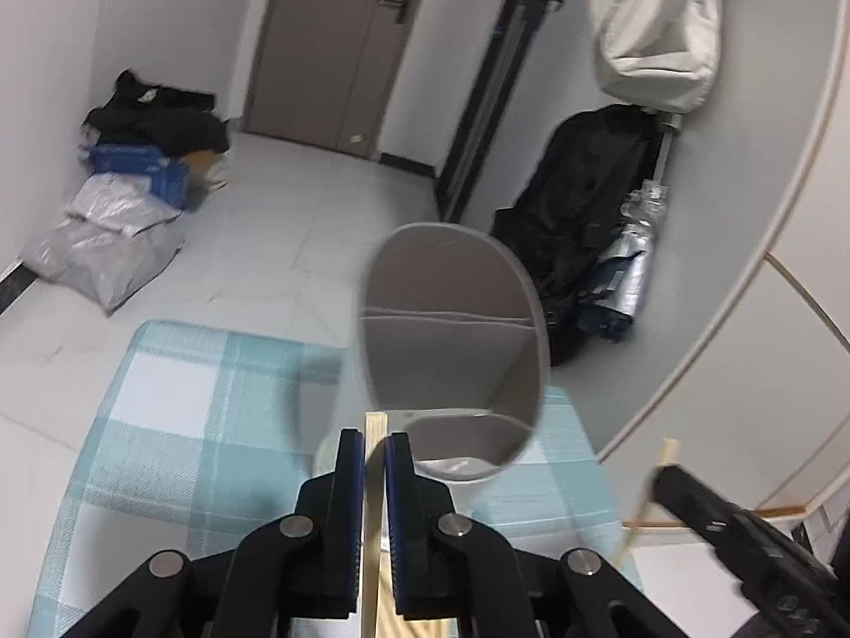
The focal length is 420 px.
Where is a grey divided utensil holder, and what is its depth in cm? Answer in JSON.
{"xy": [452, 355], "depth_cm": 22.6}
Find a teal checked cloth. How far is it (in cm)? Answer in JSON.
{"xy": [182, 395], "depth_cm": 30.1}
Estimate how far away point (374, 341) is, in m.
0.206
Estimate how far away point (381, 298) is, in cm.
21.5
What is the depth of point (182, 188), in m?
1.222
